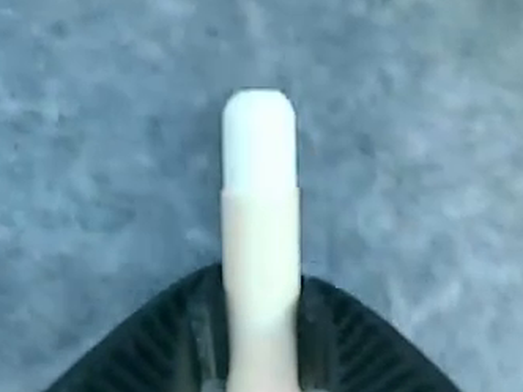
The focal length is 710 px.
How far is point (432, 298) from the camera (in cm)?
14.2
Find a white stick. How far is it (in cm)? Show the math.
Location: (259, 118)
Edge pixels: (229, 315), (293, 314)
Apparent size = sqrt((293 - 229)^2 + (315 - 314)^2) = 64 px
Real size ≈ 1.1 cm
Depth = focal length * real size / apparent size = 710 * 1.1 / 64 = 12.2 cm
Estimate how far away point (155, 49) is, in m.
0.133
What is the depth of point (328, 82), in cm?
13.5
